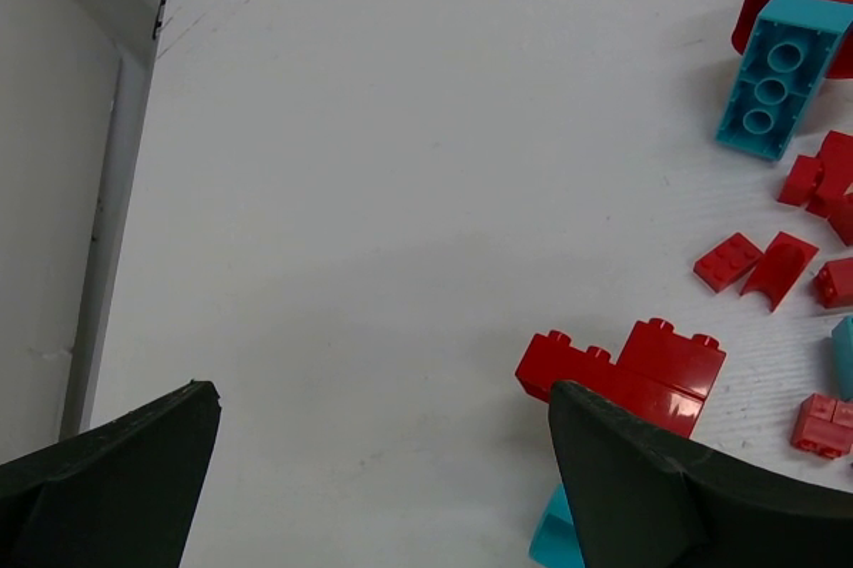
Please say if the teal block at column 800, row 30 is on the left or right of the tool.
right

Along the gripper's pointing direction, how far is the fingertip plane from the teal block at column 800, row 30?
15.1 cm

